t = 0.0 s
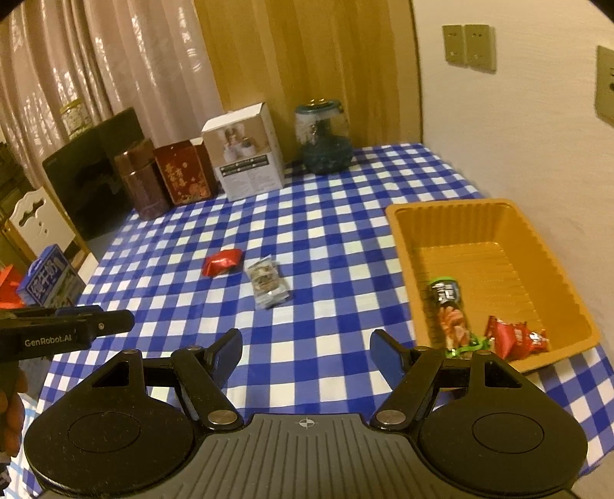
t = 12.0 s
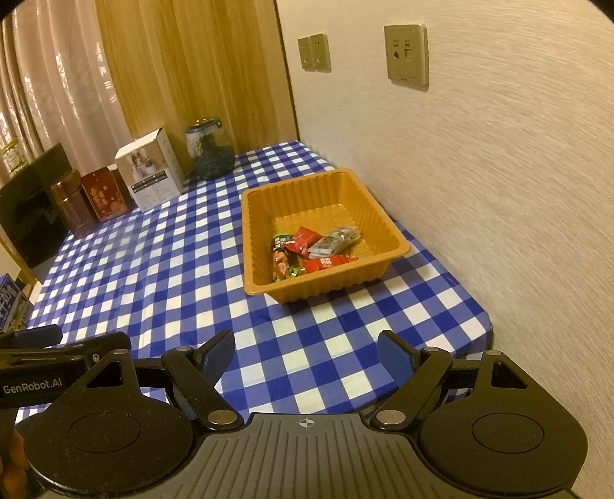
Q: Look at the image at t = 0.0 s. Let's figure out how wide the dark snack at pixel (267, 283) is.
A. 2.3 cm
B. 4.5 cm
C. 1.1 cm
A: B. 4.5 cm
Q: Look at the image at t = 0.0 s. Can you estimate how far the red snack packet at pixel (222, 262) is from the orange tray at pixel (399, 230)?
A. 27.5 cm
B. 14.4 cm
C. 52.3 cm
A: A. 27.5 cm
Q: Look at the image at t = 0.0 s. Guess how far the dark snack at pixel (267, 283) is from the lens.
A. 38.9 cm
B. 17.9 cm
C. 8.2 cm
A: A. 38.9 cm
